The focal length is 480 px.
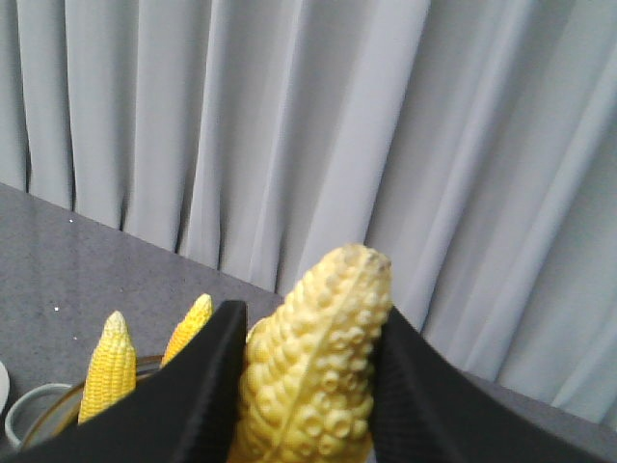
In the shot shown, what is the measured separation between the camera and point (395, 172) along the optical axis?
693mm

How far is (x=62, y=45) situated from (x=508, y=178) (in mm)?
770

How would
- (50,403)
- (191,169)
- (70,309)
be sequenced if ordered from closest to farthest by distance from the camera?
(50,403), (70,309), (191,169)

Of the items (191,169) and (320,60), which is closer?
(320,60)

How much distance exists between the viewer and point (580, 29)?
53.9cm

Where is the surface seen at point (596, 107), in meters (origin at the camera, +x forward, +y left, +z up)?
(0.542, -0.331, 0.130)

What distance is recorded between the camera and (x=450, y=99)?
0.620m

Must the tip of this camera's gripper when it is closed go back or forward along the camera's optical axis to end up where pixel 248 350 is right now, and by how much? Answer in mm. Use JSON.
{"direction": "back", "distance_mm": 22}

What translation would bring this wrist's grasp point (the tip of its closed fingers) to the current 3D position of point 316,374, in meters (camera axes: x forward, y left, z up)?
(-0.033, -0.002, 0.002)

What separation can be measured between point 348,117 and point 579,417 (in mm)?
556

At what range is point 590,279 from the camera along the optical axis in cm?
64.7

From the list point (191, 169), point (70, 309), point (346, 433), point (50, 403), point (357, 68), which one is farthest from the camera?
point (191, 169)

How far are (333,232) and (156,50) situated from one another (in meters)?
0.400

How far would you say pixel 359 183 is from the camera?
699 mm

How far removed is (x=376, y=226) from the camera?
2.423 feet

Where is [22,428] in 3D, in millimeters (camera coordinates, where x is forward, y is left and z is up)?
(440, 256, -188)

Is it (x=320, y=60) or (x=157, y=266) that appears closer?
(x=320, y=60)

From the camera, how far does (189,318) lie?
0.490 m

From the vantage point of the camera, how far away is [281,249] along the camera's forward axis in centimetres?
82.1

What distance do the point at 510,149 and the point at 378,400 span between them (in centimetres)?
61.7

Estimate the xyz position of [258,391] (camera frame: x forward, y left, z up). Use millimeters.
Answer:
(77, 7, -27)

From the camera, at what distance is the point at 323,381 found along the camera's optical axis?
0.088 meters

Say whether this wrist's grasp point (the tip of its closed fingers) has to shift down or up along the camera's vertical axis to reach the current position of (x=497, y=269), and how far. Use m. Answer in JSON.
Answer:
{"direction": "down", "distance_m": 0.039}

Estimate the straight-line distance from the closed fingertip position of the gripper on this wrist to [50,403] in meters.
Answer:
0.452

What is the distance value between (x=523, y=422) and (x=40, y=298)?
81.8cm

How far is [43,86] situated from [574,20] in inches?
33.42
